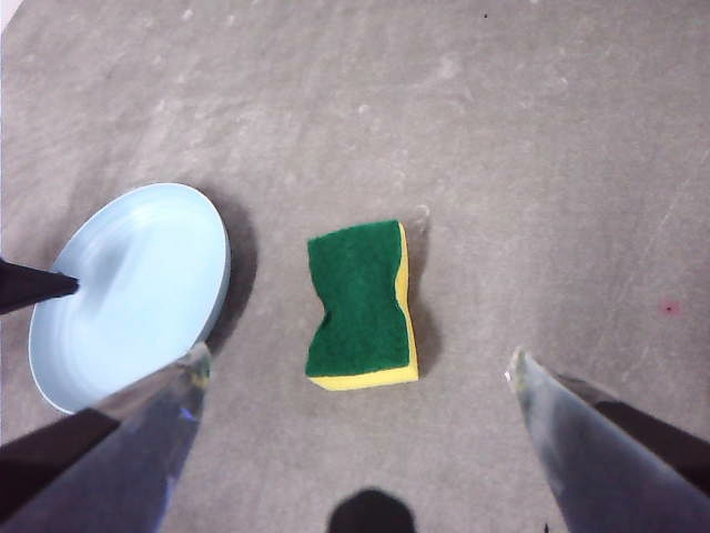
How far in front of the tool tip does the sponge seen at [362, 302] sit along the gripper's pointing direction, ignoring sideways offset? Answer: Approx. 16.4 centimeters.
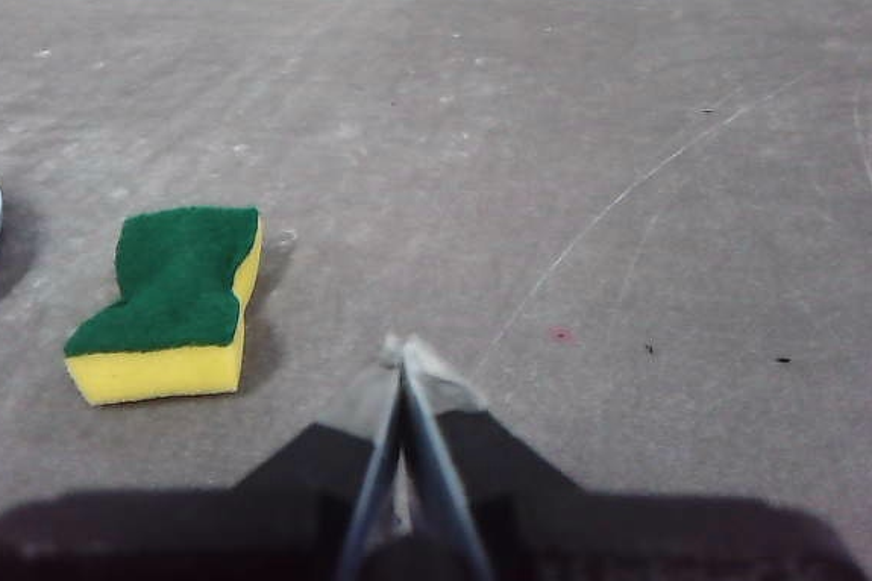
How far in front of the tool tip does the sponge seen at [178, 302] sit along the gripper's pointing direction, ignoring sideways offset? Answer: Approx. 14.1 centimeters.
